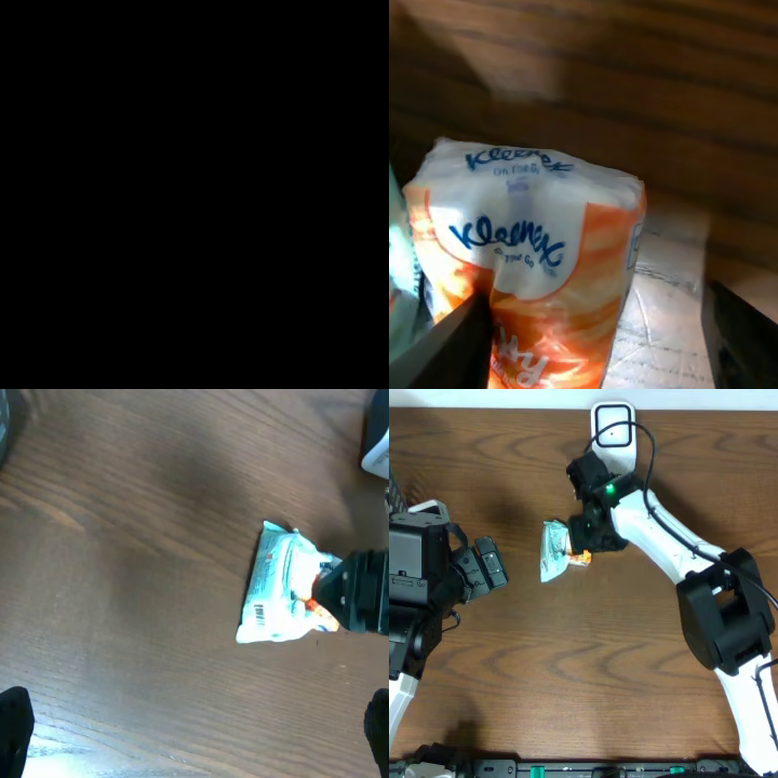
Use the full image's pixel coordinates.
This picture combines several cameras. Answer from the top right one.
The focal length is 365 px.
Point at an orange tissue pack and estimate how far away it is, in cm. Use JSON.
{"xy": [533, 254], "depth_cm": 7.9}
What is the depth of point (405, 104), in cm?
10.0
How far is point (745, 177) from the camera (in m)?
0.09
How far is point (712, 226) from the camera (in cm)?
9.5
